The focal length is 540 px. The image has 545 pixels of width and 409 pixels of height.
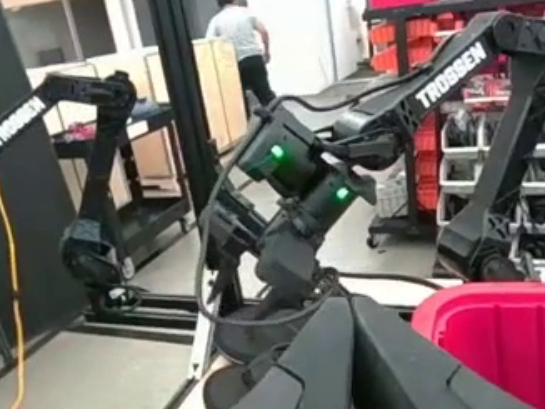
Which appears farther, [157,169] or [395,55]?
[157,169]

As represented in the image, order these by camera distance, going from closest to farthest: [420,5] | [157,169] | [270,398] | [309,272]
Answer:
[270,398] < [309,272] < [420,5] < [157,169]

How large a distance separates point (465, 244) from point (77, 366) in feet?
6.919

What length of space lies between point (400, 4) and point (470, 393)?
2.648 m

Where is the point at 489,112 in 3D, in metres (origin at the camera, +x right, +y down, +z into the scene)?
(0.849, -0.358, 2.090)

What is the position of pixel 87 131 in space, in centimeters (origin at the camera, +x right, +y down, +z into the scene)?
(-97.1, -38.3, 289.4)

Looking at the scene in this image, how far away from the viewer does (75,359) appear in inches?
94.10

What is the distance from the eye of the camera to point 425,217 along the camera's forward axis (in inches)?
110.76

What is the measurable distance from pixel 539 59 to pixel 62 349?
242.6 cm

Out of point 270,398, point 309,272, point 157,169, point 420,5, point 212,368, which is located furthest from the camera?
point 157,169

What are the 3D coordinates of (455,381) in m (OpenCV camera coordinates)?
(0.023, 0.022, 0.067)

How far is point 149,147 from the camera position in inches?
148.28

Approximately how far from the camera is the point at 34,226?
2594 millimetres

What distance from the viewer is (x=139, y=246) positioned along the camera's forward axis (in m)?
3.207

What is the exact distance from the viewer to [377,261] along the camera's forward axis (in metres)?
2.693

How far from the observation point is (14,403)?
2155mm

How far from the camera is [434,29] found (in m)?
2.333

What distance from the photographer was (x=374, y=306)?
98mm

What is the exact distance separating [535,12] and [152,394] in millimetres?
2030

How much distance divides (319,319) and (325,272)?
659 millimetres

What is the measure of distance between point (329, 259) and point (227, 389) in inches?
86.08

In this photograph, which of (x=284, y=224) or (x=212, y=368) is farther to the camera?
(x=212, y=368)

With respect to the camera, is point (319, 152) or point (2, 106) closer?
point (319, 152)
